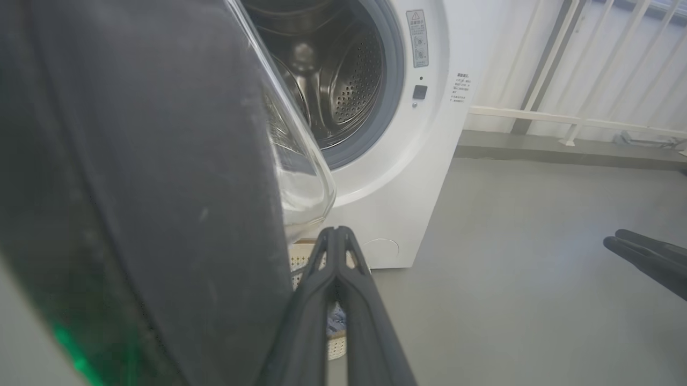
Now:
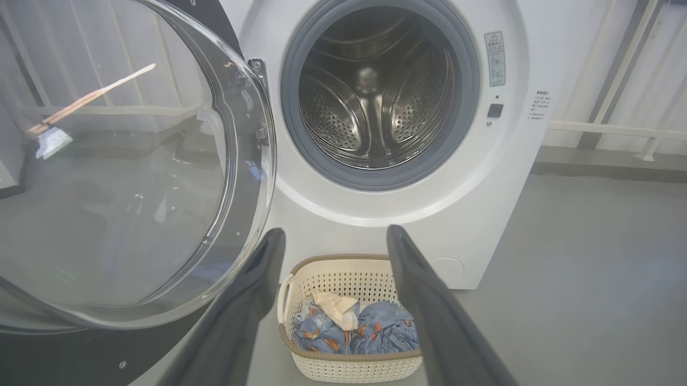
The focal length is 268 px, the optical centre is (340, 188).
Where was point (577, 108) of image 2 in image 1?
[511, 96]
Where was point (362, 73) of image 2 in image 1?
[297, 48]
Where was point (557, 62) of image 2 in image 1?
[476, 45]
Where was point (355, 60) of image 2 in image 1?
[288, 34]
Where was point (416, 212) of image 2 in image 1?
[351, 194]
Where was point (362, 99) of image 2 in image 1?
[298, 77]
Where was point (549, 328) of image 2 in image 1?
[475, 299]
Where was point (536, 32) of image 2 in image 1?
[456, 12]
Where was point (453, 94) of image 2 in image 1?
[380, 73]
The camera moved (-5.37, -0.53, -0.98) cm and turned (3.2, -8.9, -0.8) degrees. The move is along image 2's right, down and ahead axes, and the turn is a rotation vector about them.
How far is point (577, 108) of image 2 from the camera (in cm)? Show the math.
In image 1: (511, 96)
Lens distortion: too large to triangulate
Estimated depth ≈ 124.5 cm
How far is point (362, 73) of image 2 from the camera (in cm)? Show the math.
In image 1: (297, 48)
Lens distortion: small
Corrected for the turn = (297, 48) rotated by (-3.2, 8.9, 0.8) degrees = (341, 68)
Parallax in x = 341 - 362 = -21 px
Pixels from centre = 341 - 340 = 1 px
Depth = (focal length × move right - pixels from centre × move ahead) / parallax = (268 × (-5.37) - 1 × (-0.98)) / (-21) = (-1439.16 - (-0.98)) / (-21) = -1438.18 / (-21) = 68.5 cm
